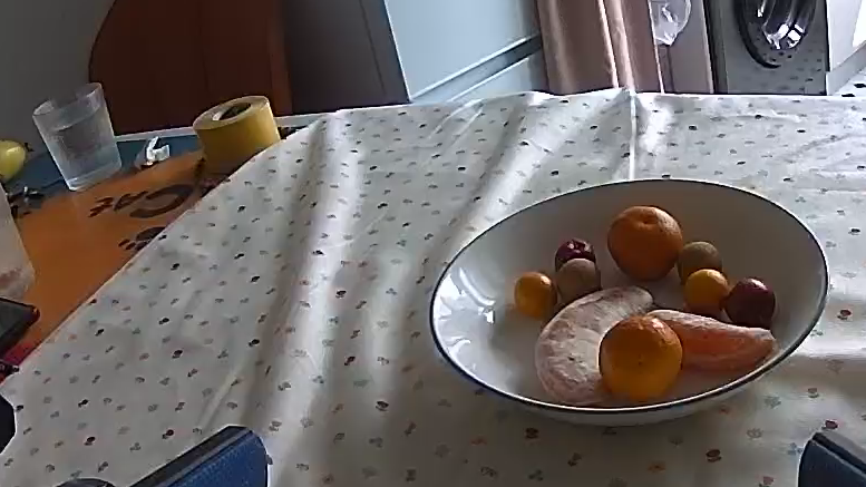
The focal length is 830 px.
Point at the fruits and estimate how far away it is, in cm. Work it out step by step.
Location: (642, 240)
Edges: (628, 208), (663, 277)
Apparent size = sqrt((663 - 628)**2 + (277 - 208)**2) = 77 px
Real size ~ 4.3 cm
Distance = focal length * real size / apparent size = 830 * 4.3 / 77 = 46.4 cm
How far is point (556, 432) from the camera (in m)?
0.393
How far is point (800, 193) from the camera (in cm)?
54.3
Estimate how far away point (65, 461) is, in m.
0.430
